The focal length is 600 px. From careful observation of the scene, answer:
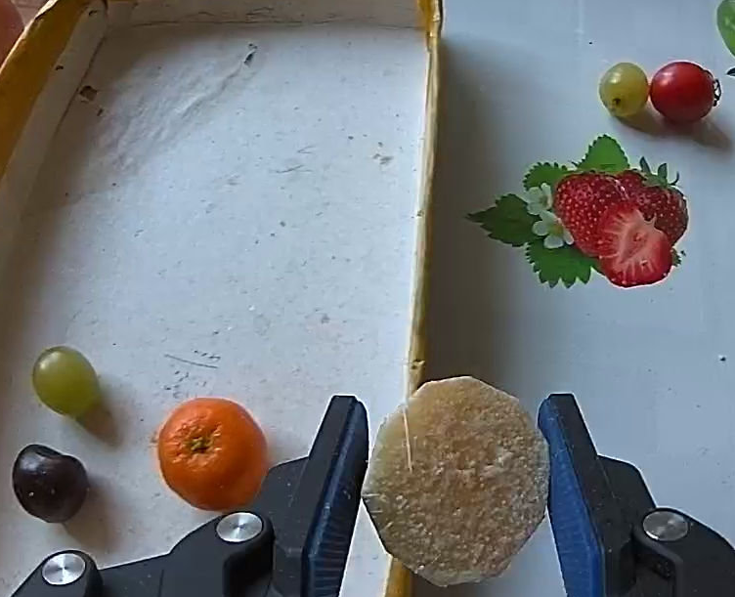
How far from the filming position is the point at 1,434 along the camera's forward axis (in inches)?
8.13

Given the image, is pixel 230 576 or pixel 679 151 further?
pixel 679 151

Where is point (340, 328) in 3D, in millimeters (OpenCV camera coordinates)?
(-10, 11, 218)

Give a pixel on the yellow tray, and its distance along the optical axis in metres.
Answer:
(427, 164), 0.196 metres

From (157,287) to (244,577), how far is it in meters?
0.17

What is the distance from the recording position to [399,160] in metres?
0.24

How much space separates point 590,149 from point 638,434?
0.13 m

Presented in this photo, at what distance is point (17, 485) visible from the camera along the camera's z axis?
178 mm

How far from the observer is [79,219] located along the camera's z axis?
0.800ft

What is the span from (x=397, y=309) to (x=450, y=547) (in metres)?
0.13

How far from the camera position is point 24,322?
0.23 m

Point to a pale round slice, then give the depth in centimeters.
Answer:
[456,489], 10.1 centimeters

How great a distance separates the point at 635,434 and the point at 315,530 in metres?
0.15

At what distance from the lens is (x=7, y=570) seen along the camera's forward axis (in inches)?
7.26

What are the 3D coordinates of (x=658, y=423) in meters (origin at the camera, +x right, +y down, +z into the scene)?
(0.104, 0.047, 0.197)

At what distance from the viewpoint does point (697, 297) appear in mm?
217

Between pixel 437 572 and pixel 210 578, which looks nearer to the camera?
pixel 210 578

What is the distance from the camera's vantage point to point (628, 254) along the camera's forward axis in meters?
0.23

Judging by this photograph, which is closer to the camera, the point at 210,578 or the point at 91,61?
the point at 210,578
